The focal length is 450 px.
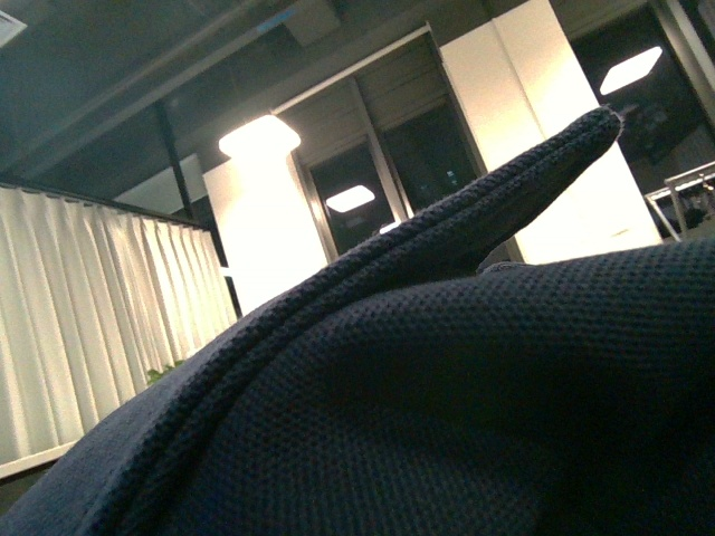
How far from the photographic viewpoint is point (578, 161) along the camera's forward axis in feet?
0.225

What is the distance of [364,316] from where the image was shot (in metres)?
0.060

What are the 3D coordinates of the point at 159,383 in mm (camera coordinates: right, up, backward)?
(-37, -21, -83)

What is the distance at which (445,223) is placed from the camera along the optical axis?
0.210 ft

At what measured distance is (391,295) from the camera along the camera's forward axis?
0.062 meters

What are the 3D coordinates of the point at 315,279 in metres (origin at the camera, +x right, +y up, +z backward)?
(-0.006, -0.001, -0.064)

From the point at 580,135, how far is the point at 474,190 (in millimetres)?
20

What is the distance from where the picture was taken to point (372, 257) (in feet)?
0.209

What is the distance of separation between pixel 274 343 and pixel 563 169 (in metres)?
0.051

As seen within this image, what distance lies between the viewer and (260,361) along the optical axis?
62 mm

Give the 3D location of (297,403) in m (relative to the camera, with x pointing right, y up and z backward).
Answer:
(-0.008, -0.018, -0.061)

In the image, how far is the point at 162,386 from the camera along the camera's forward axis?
0.077 m

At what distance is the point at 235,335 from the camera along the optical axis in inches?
2.51

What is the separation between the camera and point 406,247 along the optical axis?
6.4 centimetres
